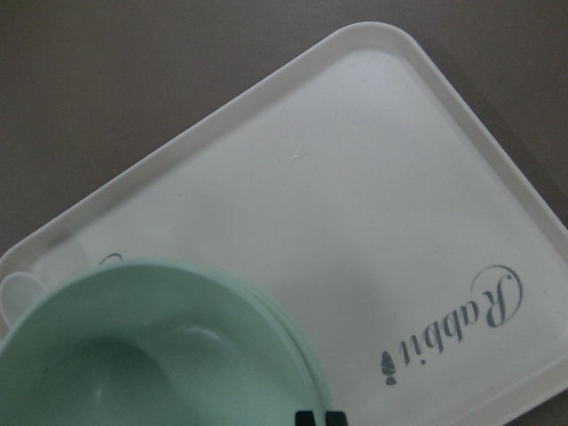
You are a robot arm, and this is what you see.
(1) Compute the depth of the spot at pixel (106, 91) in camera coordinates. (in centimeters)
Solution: 27.9 cm
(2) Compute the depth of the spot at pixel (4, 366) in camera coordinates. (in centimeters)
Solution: 17.4 cm
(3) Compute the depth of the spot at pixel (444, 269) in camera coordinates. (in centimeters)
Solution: 22.0 cm
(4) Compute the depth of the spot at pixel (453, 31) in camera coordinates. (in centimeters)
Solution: 24.1 cm
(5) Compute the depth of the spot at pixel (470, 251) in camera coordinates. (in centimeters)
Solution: 21.9 cm
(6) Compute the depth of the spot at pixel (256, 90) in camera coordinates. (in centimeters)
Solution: 24.8 cm
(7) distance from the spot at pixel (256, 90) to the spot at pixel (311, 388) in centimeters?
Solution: 16.9 cm
